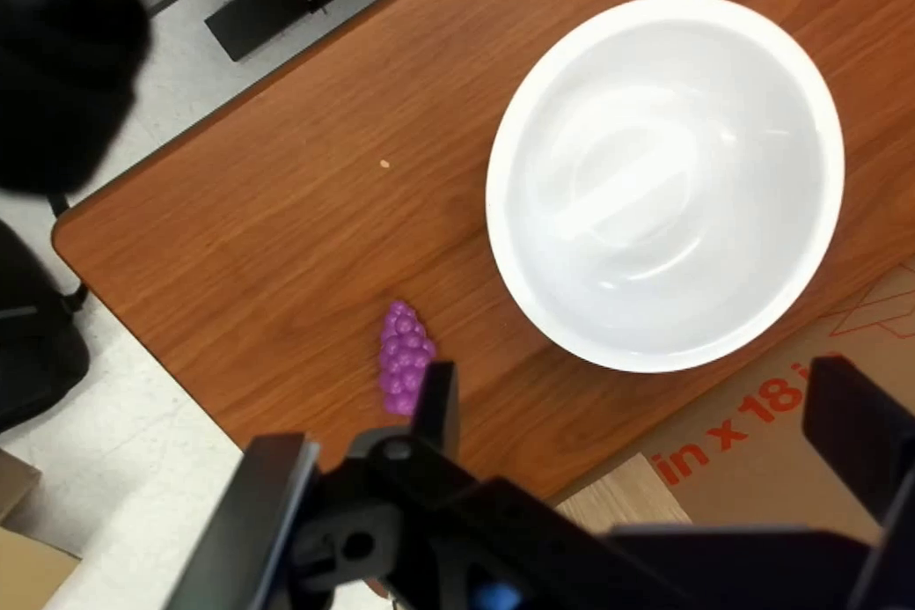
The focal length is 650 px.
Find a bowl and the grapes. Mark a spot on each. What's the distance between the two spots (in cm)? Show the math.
Bowl: at (663, 361), depth ≈ 38.2 cm
Grapes: at (404, 357), depth ≈ 39.7 cm
Gap in the image plane ≈ 15.6 cm
Depth gap = 39.7 - 38.2 = 1.5 cm
Total distance = √(gap in the image plane² + depth gap²) = √(15.6² + 1.5²) = 15.7 cm
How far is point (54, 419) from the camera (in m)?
1.267
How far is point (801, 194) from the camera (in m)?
0.380
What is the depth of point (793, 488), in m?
0.403
